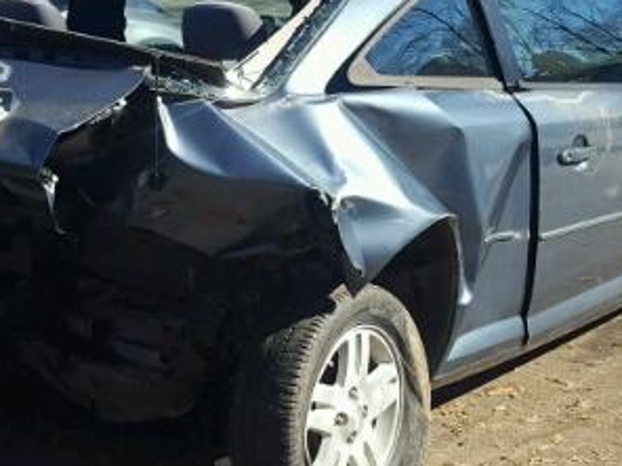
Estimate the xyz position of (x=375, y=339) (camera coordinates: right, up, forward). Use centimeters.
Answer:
(17, -29, 366)

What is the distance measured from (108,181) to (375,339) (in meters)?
0.87

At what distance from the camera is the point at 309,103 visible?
3442 mm

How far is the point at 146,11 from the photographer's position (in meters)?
4.85

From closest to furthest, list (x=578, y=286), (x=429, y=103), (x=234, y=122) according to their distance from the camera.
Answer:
(x=234, y=122), (x=429, y=103), (x=578, y=286)

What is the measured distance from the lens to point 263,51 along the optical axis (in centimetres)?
353

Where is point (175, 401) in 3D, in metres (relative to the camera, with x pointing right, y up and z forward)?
(-0.35, -0.44, 3.49)

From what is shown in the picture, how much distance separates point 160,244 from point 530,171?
1.30 meters

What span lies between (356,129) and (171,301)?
0.66 meters

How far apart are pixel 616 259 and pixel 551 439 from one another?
0.77m

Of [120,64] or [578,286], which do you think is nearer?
[120,64]

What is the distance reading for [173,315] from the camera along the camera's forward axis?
11.5 ft

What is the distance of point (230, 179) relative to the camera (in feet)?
10.3

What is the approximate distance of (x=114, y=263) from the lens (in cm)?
354

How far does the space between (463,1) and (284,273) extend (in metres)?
1.27

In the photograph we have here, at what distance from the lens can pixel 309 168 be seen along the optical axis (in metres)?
3.25

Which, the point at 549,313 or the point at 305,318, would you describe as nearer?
the point at 305,318

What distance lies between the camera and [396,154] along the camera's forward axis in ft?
12.0

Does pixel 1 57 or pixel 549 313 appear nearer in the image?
pixel 1 57

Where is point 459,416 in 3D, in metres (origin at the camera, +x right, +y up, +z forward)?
(0.50, -0.62, 4.59)

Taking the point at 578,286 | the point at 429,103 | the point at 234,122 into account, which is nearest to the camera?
the point at 234,122

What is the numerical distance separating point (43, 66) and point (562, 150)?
1781mm

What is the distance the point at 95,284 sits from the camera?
360 centimetres
